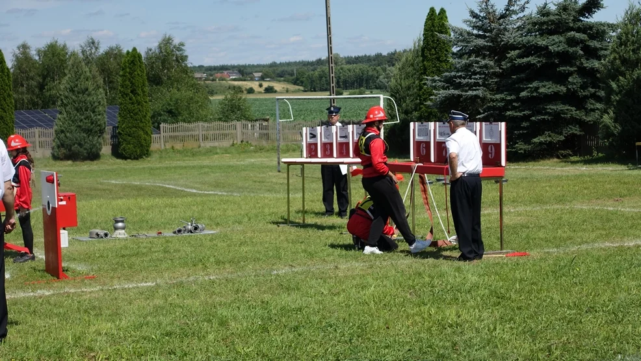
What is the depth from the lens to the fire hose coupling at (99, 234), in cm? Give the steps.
Edges: (88, 233), (110, 234)
Real size across the view ≈ 37.8 cm
Apparent size = √((110 - 88)² + (234 - 233)²) = 22 px
Focal length ≈ 800 px
Depth = focal length × real size / apparent size = 800 × 37.8 / 22 = 1374.5 cm
